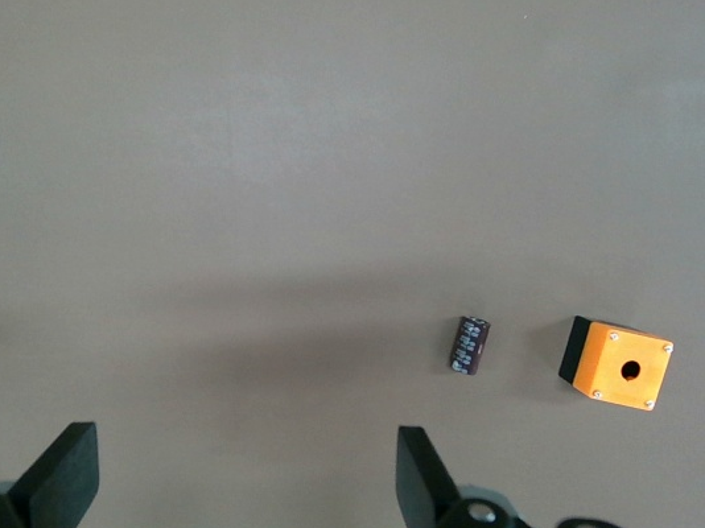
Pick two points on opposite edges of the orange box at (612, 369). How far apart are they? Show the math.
True size ~ 8.0 cm
Opposite edges: (604, 400), (625, 328)
Size in pixels = sqrt((625 - 604)**2 + (400 - 328)**2) = 75 px
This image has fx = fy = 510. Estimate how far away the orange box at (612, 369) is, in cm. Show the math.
Depth = focal length * true size / size in pixels = 510 * 8.0 / 75 = 54.4 cm
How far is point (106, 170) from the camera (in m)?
0.57
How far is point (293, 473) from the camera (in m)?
0.62
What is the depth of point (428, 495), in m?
0.12
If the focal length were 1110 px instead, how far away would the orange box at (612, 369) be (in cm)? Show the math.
Depth = focal length * true size / size in pixels = 1110 * 8.0 / 75 = 118.4 cm
